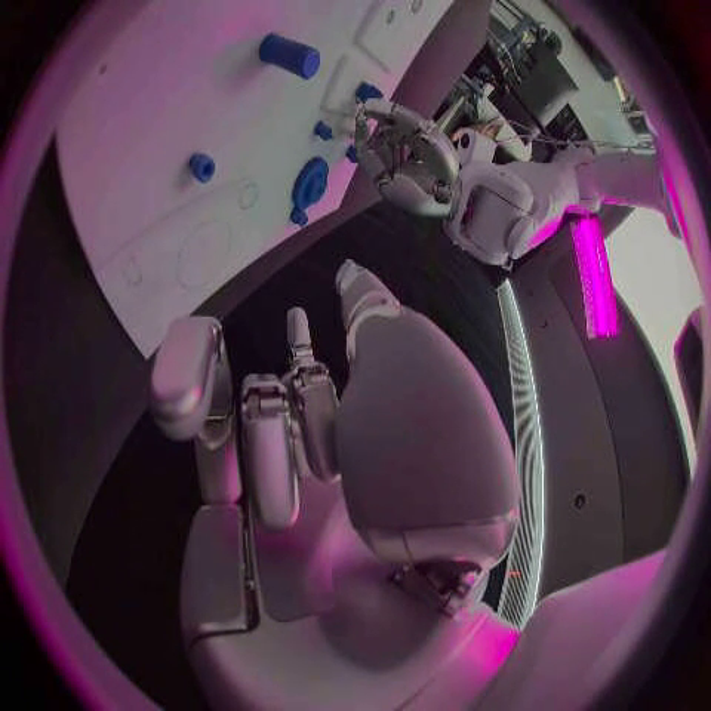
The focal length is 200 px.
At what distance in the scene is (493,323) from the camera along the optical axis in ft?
5.841

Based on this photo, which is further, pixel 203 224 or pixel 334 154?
pixel 334 154

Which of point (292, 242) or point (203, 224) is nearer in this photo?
point (203, 224)

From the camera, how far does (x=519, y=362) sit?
4.764ft

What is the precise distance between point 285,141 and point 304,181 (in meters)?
0.058

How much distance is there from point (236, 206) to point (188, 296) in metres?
0.086

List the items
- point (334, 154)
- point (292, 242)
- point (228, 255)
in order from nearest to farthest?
point (228, 255) < point (334, 154) < point (292, 242)

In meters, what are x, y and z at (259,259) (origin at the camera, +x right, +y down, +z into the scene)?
(-0.128, -0.109, 0.257)

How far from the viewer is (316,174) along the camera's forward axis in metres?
0.205

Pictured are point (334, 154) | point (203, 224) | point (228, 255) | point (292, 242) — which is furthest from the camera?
point (292, 242)

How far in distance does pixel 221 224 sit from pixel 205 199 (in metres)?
0.034

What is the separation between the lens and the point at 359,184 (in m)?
0.389

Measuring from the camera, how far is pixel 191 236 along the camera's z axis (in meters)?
0.123

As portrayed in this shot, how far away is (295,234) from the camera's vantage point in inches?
12.03

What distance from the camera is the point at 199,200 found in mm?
109

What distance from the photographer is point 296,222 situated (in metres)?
0.249

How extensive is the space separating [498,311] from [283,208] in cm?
262.7

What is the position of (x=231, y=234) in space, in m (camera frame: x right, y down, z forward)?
(-0.120, -0.098, 0.168)

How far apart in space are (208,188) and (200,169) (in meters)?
0.042

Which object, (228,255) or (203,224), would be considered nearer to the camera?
(203,224)

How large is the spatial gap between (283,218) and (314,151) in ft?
0.267

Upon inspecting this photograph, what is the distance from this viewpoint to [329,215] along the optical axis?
0.379m

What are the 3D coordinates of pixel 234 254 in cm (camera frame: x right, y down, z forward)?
(-12.9, -9.1, 19.2)
